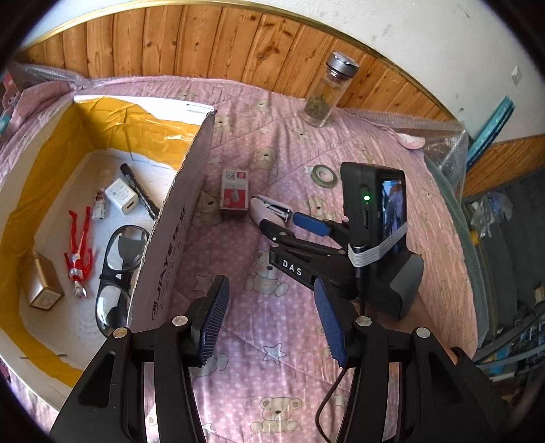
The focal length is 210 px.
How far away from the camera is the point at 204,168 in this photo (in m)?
0.249

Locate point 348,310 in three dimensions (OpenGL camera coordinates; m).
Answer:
(0.036, -0.038, -0.085)

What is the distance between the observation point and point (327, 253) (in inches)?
7.07

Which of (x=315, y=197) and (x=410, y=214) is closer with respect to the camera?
(x=315, y=197)

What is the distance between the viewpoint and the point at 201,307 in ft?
0.283

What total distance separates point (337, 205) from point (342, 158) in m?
0.138

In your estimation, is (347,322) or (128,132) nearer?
(347,322)

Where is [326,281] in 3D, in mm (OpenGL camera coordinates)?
(32, -31, -112)

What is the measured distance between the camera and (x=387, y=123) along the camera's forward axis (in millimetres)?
578

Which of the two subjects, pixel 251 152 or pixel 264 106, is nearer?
pixel 251 152

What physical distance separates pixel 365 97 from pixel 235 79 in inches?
15.24

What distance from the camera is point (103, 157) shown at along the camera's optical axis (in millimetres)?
246

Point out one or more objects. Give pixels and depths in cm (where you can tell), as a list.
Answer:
- black marker (139, 190): 23.9 cm
- white stapler (268, 209): 27.6 cm
- glass jar (324, 95)
- white charger (122, 197): 22.0 cm
- red staple box (234, 192): 28.0 cm
- green tape roll (324, 173): 37.5 cm

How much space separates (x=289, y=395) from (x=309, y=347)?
69 mm

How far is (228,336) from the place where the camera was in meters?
0.211

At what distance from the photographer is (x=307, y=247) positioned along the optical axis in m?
0.190

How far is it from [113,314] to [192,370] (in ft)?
0.352

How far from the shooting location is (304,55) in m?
0.396
